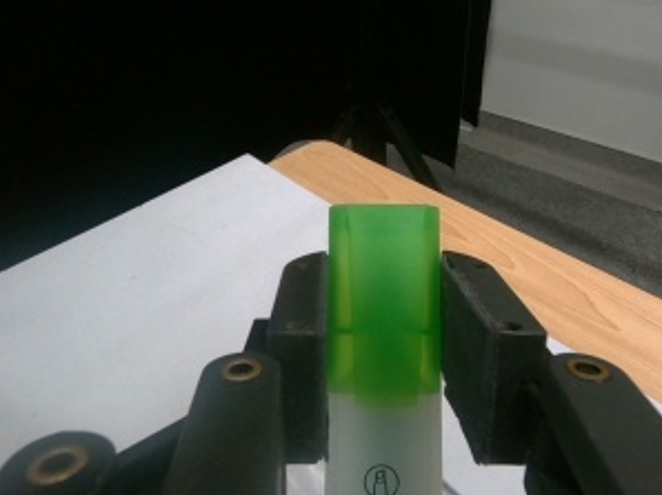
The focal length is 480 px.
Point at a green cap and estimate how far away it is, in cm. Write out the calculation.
Position in the image: (383, 331)
Endpoints: (383, 205), (383, 402)
Span in the image = 402 - 205 = 197 px
True span ≈ 3.5 cm
Distance = focal length · true span / span in the image = 480 · 3.5 / 197 = 8.5 cm
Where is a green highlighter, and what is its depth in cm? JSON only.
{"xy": [383, 362], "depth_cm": 8.2}
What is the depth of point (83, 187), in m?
0.874
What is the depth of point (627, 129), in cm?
144.3
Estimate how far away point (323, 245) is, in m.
0.387
